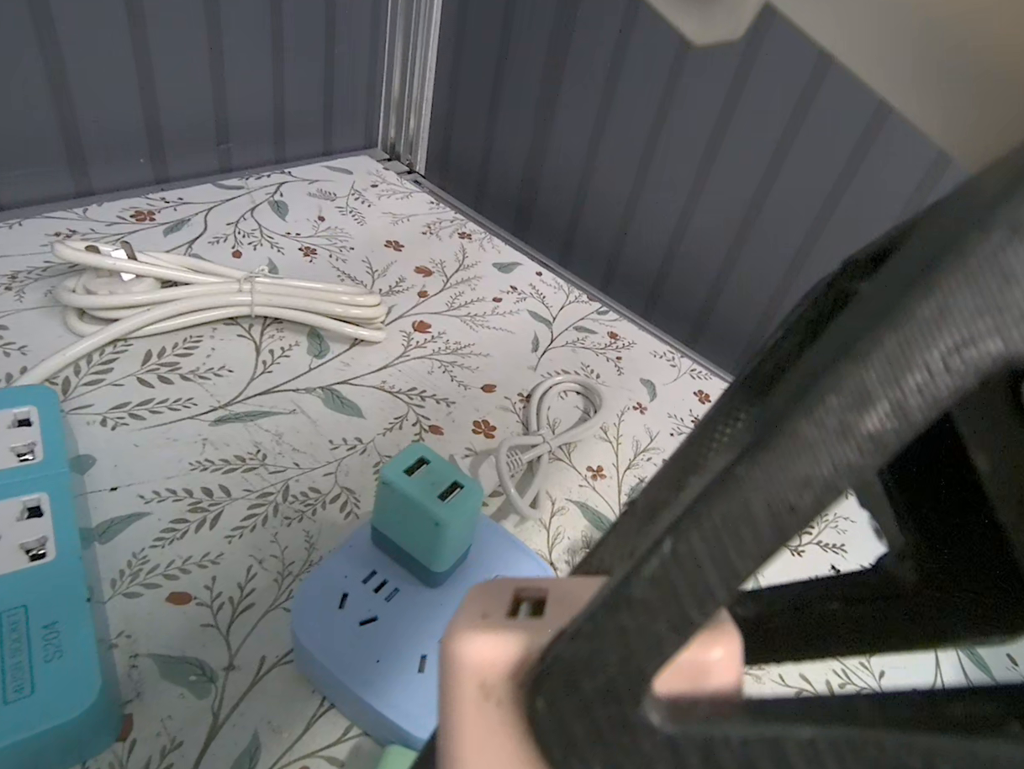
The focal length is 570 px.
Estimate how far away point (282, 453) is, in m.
0.313
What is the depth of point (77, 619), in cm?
20.3
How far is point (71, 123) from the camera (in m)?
0.408
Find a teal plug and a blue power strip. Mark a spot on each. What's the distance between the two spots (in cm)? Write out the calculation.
Teal plug: at (430, 498), depth ≈ 22.9 cm
Blue power strip: at (3, 684), depth ≈ 18.4 cm
Gap across the image ≈ 13.6 cm
Depth gap = 22.9 − 18.4 = 4.5 cm
Distance = √(gap across the image² + depth gap²) = √(13.6² + 4.5²) = 14.3 cm
